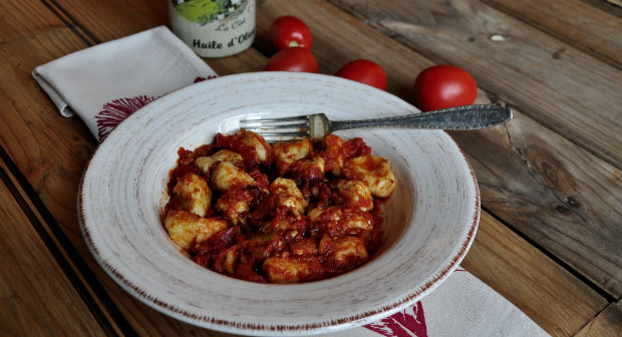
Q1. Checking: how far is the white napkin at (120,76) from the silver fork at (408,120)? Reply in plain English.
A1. The vector from the white napkin at (120,76) to the silver fork at (408,120) has a length of 9.5 inches.

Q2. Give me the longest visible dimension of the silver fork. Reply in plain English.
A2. The overall length of the silver fork works out to 7.4 inches.

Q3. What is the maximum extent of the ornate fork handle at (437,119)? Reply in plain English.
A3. Lengthwise, the ornate fork handle at (437,119) comes in at around 4.9 inches.

